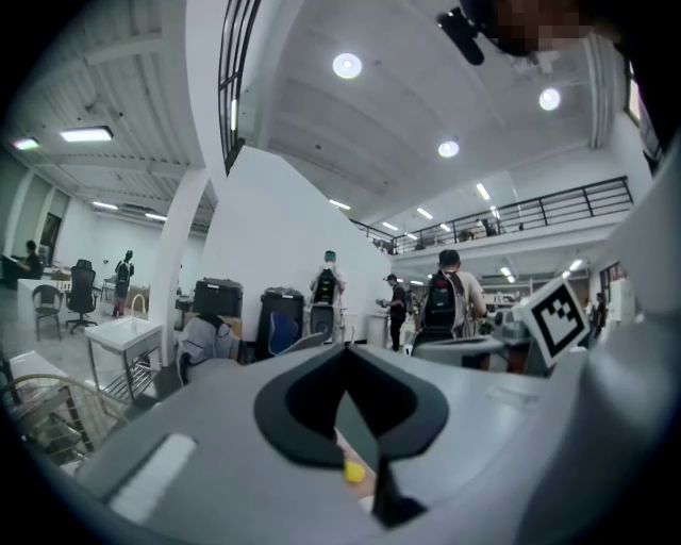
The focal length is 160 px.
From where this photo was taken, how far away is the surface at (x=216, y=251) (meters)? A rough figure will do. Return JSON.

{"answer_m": 2.11}

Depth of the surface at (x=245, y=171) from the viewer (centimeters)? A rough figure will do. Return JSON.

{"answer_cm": 237}

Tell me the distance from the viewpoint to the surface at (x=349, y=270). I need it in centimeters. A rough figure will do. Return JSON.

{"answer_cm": 337}

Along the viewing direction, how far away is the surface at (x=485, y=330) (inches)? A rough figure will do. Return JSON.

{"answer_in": 124}

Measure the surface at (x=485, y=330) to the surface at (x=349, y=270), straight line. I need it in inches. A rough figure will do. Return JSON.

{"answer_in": 152}

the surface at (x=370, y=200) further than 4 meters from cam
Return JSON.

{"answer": true}

